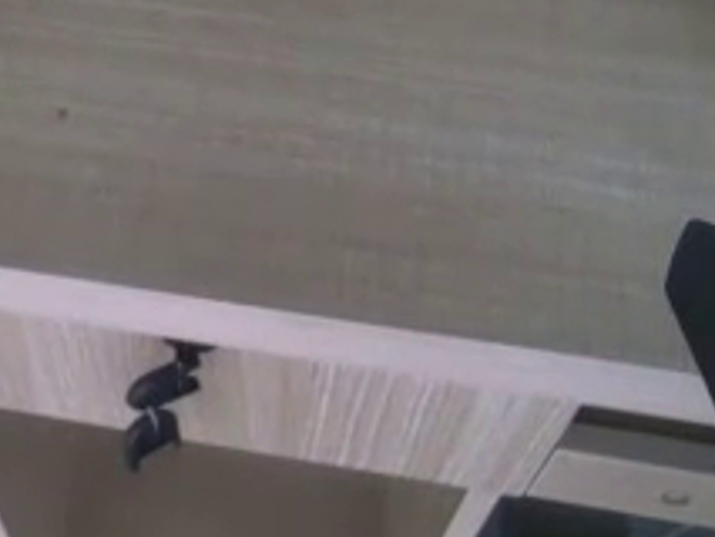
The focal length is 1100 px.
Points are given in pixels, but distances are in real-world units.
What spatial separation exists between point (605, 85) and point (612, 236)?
66mm

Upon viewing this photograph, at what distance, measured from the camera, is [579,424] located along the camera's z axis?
43.8 centimetres

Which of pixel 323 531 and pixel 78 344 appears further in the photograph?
pixel 323 531

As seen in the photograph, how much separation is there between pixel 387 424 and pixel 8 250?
16.6cm

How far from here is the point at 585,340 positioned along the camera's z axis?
13.63 inches

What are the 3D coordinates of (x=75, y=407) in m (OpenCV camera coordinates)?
(-0.116, 0.058, 0.437)

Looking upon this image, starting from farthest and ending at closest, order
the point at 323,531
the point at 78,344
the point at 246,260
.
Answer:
the point at 323,531 → the point at 78,344 → the point at 246,260

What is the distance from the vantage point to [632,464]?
1.439ft

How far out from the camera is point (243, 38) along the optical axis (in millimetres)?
400

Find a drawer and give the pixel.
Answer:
(159, 404)

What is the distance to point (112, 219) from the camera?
348 millimetres

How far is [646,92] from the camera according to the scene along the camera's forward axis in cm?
40.8

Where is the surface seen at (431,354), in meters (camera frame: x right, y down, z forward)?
(0.021, 0.027, 0.345)

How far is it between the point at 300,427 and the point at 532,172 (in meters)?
0.14

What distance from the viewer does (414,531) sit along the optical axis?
669 millimetres

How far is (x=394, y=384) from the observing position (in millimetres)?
399

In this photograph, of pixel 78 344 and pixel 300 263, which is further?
pixel 78 344

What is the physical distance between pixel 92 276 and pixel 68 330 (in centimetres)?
5.4
